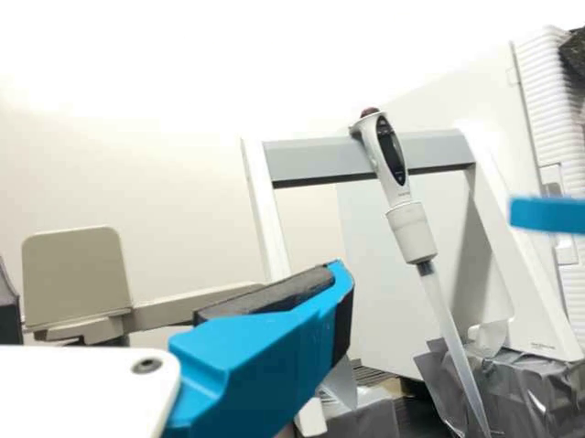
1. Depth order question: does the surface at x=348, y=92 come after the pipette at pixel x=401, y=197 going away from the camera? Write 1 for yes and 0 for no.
1
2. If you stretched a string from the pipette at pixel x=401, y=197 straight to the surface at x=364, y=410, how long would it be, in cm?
20.2 cm
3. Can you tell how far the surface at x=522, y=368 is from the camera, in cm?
39.7 cm
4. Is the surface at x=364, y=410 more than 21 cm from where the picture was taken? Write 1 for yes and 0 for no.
1
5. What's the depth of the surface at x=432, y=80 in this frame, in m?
0.574 m
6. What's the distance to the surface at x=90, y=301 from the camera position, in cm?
29.7 cm
